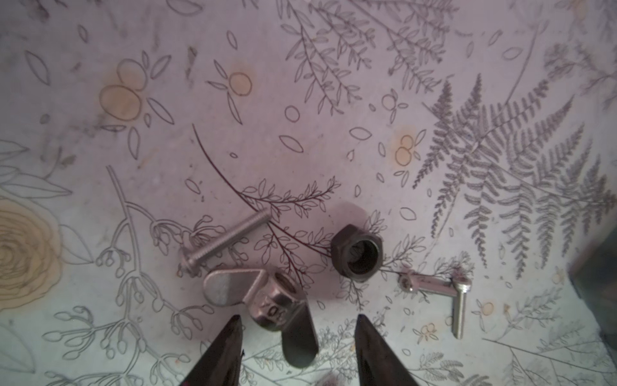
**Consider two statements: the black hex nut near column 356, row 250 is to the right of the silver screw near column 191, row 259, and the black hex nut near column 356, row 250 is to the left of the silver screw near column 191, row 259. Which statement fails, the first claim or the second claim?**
The second claim

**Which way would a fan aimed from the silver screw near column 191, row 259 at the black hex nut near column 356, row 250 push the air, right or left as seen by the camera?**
Right

